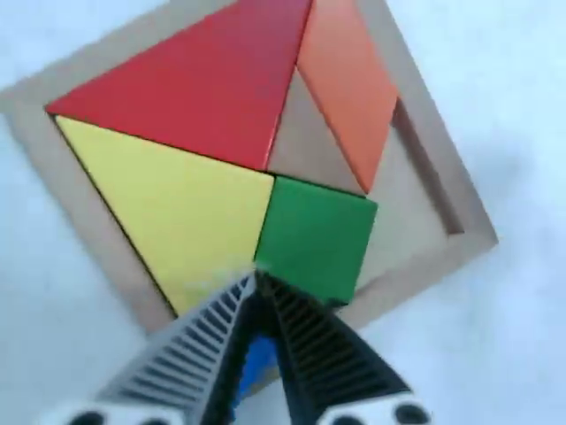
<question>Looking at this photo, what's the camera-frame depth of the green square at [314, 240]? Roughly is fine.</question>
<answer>0.12 m from the camera.</answer>
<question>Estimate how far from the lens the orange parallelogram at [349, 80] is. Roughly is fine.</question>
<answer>Roughly 0.12 m from the viewpoint.</answer>
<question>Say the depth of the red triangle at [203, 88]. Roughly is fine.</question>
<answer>Estimated at 0.12 m.</answer>
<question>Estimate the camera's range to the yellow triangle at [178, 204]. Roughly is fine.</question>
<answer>Maybe 0.12 m.</answer>
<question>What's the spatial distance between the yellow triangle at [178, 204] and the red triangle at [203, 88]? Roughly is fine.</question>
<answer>Looks like 0.03 m.</answer>
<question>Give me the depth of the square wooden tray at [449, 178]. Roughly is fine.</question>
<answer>Maybe 0.13 m.</answer>
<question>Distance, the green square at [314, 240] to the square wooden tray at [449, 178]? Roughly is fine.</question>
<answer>About 0.05 m.</answer>
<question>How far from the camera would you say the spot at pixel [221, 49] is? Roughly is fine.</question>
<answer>Approximately 0.12 m.</answer>
